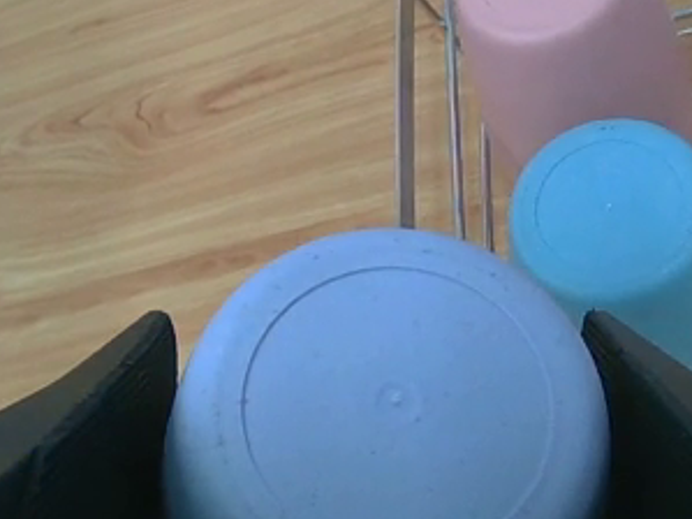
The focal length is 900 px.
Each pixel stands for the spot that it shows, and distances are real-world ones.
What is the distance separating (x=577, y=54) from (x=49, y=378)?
0.308 m

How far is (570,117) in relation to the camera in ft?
0.869

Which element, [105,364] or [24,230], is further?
[24,230]

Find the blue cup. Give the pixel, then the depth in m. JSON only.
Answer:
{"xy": [642, 235], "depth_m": 0.214}

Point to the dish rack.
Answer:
(401, 47)

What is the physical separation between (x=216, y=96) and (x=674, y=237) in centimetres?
31.0

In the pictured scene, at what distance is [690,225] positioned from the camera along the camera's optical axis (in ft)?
0.688

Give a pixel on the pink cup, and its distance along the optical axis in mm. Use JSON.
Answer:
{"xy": [561, 24], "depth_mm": 245}

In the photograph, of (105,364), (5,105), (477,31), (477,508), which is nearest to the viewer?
(477,508)

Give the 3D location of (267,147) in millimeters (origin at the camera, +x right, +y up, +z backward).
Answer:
(-38, 56, -445)

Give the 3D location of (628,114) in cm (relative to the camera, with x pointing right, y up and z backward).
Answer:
(8.5, 4.4, -26.5)

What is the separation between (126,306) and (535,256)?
0.267m

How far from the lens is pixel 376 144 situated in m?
0.420

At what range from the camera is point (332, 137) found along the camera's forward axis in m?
0.431

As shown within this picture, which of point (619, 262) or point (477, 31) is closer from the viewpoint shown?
point (619, 262)

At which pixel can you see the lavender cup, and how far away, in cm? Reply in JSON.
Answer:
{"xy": [387, 464], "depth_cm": 10.6}

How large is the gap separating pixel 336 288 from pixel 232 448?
0.025 metres

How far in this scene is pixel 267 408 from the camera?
111 millimetres

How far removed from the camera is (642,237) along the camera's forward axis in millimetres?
214

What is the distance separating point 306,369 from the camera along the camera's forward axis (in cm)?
11.3

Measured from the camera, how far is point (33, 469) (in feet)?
0.304
